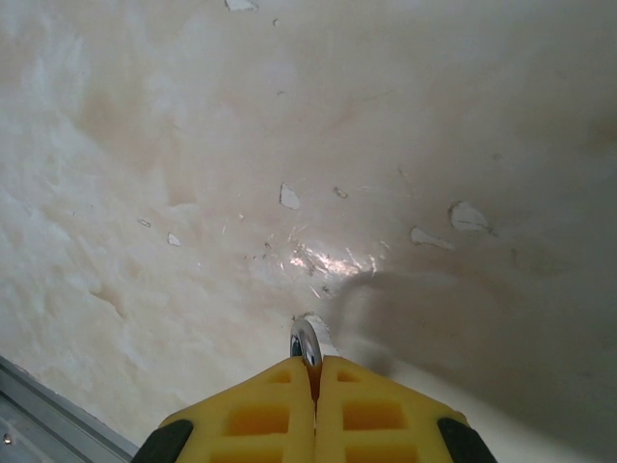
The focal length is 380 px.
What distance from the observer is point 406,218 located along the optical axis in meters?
0.09

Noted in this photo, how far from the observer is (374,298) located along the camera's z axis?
0.10 m

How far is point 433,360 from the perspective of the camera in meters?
0.10

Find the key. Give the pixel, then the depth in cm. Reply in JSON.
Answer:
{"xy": [308, 340], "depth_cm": 9.4}

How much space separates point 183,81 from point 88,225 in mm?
88

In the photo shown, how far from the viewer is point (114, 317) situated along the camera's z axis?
175mm

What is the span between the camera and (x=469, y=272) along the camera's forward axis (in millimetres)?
87

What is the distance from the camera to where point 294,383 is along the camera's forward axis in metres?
0.08

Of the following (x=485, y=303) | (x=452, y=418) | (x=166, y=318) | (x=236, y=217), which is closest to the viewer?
(x=452, y=418)

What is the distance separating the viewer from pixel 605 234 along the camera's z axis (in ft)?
0.24

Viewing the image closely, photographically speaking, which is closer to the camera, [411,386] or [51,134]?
[411,386]

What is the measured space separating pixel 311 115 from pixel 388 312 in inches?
2.17

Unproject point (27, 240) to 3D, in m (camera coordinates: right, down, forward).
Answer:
(-0.152, 0.003, 0.202)

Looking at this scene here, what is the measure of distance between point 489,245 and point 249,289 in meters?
0.07

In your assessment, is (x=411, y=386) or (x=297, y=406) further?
(x=411, y=386)

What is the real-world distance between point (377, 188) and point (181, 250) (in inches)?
3.11

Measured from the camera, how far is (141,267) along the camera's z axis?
0.504 feet

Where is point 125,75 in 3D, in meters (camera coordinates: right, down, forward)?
(-0.063, -0.055, 0.130)
